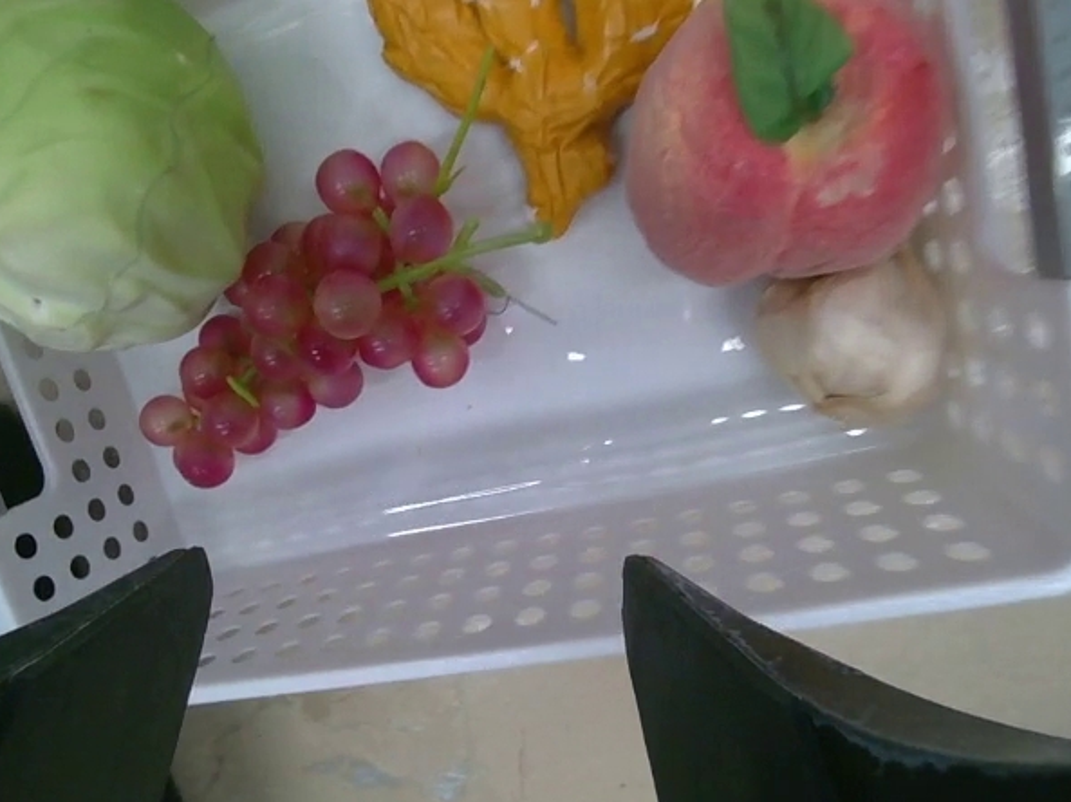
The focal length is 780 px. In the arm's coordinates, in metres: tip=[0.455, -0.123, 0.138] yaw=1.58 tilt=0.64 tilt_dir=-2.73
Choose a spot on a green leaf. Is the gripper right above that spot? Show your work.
Green leaf: pixel (790, 44)
Going straight down, the gripper lands at: (531, 419)
Offset right in the image ~ 0.062 m
Offset up in the image ~ 0.097 m
Image right, in the arm's axes = (cos(yaw), sin(yaw)) = (cos(1.58), sin(1.58)) = (-0.009, 1.000)
Image up, in the arm's axes = (-sin(yaw), cos(yaw)) = (-1.000, -0.009)
Move = offset right * image right + offset up * image up = 0.062 * (-0.009, 1.000) + 0.097 * (-1.000, -0.009) = (-0.098, 0.061) m
New position = tip + move = (0.455, -0.123) + (-0.098, 0.061) = (0.357, -0.062) m
Distance to move = sqrt((-0.098)**2 + 0.061**2) = 0.115 m
Lined up (within 0.02 m)? 0.115 >= 0.02, so no
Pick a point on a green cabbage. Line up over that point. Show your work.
Green cabbage: pixel (89, 149)
Going straight down, the gripper lands at: (531, 419)
Offset right in the image ~ -0.086 m
Offset up in the image ~ 0.079 m
Image right, in the arm's axes = (cos(yaw), sin(yaw)) = (cos(1.58), sin(1.58)) = (-0.009, 1.000)
Image up, in the arm's axes = (-sin(yaw), cos(yaw)) = (-1.000, -0.009)
Move = offset right * image right + offset up * image up = -0.086 * (-0.009, 1.000) + 0.079 * (-1.000, -0.009) = (-0.078, -0.087) m
New position = tip + move = (0.455, -0.123) + (-0.078, -0.087) = (0.377, -0.210) m
Distance to move = sqrt((-0.078)**2 + (-0.087)**2) = 0.117 m
Already lined up (within 0.02 m)? 0.117 >= 0.02, so no
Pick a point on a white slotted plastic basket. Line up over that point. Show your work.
White slotted plastic basket: pixel (418, 537)
Going straight down, the gripper lands at: (531, 419)
Offset right in the image ~ -0.039 m
Offset up in the image ~ -0.047 m
Image right, in the arm's axes = (cos(yaw), sin(yaw)) = (cos(1.58), sin(1.58)) = (-0.009, 1.000)
Image up, in the arm's axes = (-sin(yaw), cos(yaw)) = (-1.000, -0.009)
Move = offset right * image right + offset up * image up = -0.039 * (-0.009, 1.000) + (-0.047) * (-1.000, -0.009) = (0.047, -0.039) m
New position = tip + move = (0.455, -0.123) + (0.047, -0.039) = (0.502, -0.162) m
Distance to move = sqrt(0.047**2 + (-0.039)**2) = 0.061 m
Already lined up (within 0.02 m)? 0.061 >= 0.02, so no
